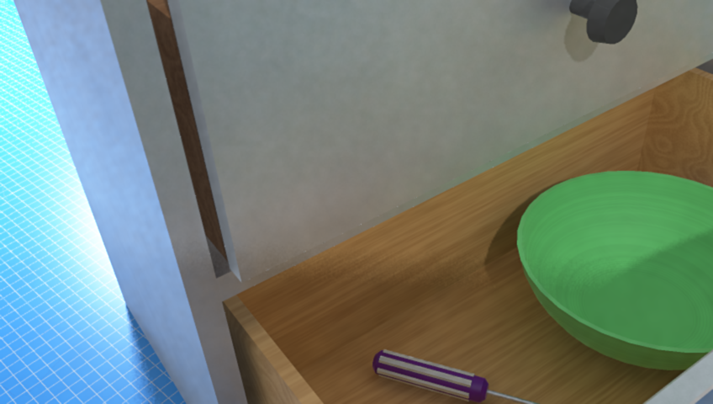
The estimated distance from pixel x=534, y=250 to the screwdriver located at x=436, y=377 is 125mm.
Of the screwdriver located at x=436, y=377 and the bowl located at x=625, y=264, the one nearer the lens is the screwdriver.
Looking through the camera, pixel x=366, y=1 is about 285mm away.
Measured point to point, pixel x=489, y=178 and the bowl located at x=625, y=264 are 134mm apart.
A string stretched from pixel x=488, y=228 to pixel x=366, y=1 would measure 288mm.
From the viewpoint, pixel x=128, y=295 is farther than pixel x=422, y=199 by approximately 148mm.
